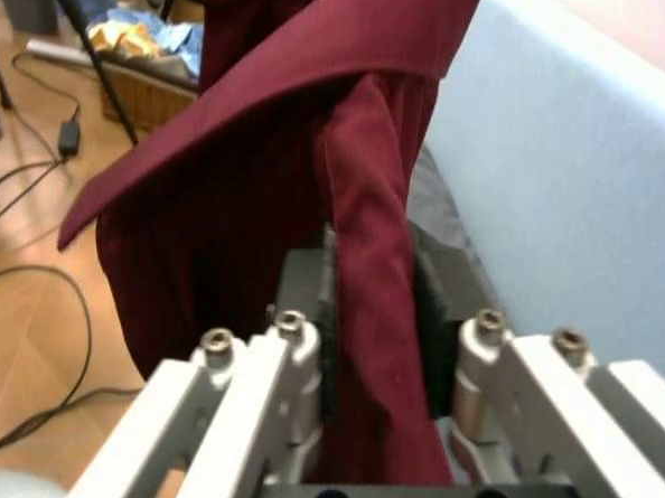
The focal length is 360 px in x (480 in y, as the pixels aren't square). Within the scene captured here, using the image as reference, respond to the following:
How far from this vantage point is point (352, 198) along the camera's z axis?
0.120 metres

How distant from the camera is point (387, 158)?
126mm

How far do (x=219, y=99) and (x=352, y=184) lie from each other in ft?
0.189

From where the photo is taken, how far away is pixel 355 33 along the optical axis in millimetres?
132

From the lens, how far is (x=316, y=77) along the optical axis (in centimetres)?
12.8

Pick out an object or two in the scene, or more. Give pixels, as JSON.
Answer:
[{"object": "wooden floor", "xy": [34, 350]}, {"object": "garment", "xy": [370, 259]}]

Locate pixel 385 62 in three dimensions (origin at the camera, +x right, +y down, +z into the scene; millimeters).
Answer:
(19, -51, 133)

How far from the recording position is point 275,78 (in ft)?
0.426

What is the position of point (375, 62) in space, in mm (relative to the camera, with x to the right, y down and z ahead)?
(16, -51, 131)

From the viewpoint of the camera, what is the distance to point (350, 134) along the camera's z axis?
123mm

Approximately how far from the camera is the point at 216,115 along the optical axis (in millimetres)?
133

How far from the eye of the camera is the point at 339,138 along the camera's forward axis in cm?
12.3
